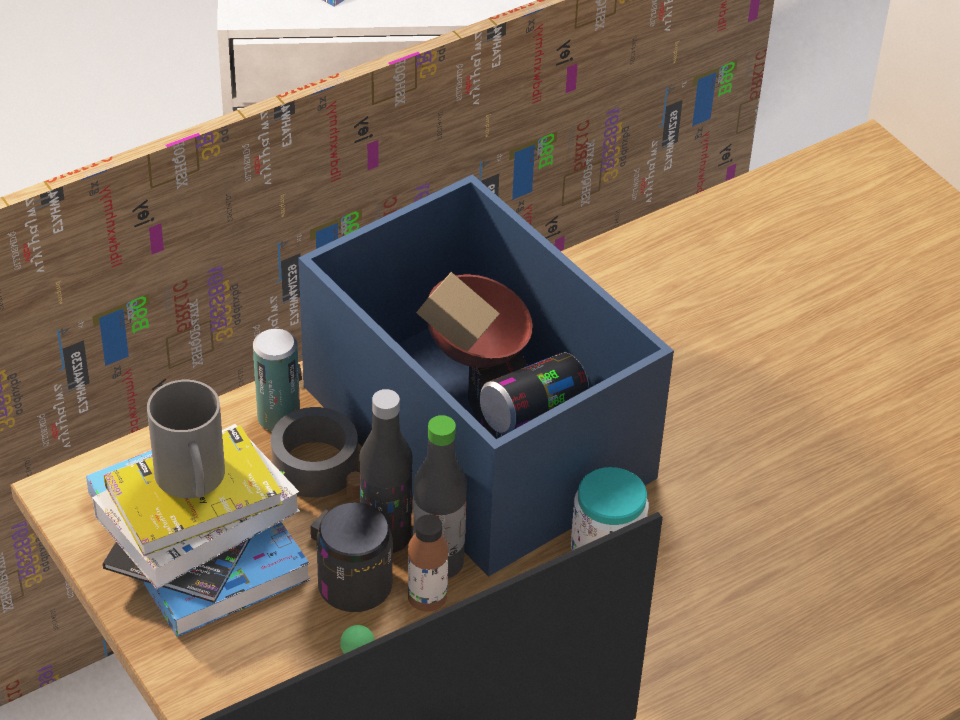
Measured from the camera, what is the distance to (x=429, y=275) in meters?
2.81

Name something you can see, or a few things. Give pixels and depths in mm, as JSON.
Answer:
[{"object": "book", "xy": [198, 515], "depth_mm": 2522}]

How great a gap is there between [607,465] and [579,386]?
0.361 feet

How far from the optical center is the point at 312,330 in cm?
270.5

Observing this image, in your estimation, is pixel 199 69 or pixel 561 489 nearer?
pixel 561 489

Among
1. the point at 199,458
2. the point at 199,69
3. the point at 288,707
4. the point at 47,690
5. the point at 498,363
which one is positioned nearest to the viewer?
the point at 288,707

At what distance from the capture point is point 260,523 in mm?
2571

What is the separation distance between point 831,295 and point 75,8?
7.201 ft

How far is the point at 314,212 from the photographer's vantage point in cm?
307.2

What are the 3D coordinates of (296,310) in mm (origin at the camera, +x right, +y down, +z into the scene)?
(-261, -71, 3180)

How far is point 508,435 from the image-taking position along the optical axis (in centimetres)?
245.5

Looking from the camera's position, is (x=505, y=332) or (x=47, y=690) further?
(x=47, y=690)

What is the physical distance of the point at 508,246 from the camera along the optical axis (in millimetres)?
2745

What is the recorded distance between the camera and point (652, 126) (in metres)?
3.37

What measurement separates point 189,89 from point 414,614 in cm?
210.5

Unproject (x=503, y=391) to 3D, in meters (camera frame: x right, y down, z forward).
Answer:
(0.028, 0.037, 2.616)

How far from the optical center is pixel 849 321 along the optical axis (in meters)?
2.92

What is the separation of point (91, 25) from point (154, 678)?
236.4cm
